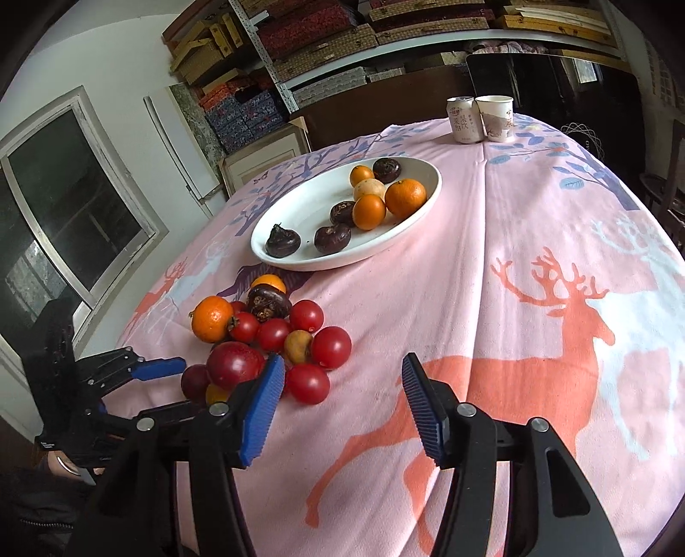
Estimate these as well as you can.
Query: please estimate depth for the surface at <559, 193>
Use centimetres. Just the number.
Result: 21.2
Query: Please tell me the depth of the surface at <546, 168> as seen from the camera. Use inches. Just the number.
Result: 9.8
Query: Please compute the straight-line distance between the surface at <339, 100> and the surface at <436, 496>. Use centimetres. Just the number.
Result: 142.3
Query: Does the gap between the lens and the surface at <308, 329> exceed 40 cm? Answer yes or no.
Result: No
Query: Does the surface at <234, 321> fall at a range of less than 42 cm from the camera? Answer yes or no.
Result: Yes
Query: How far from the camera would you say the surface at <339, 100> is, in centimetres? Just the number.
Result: 105.2
